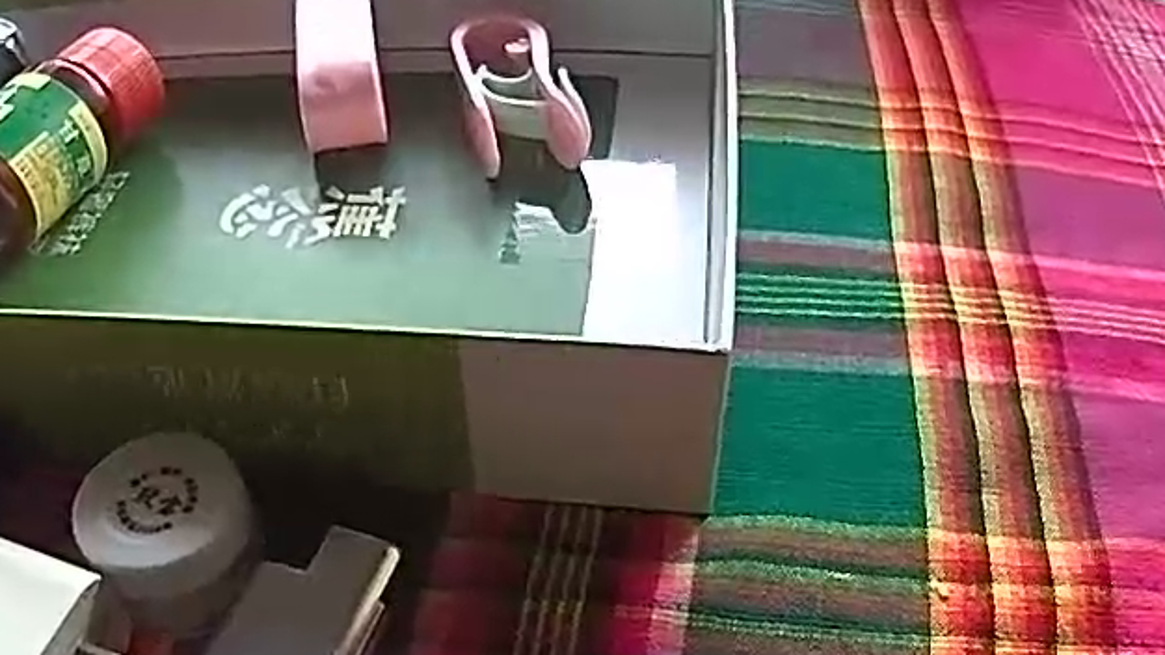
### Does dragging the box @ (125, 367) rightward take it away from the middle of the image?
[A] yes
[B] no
[B] no

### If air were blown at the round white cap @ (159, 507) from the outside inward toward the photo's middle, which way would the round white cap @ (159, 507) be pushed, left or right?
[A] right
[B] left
[A] right

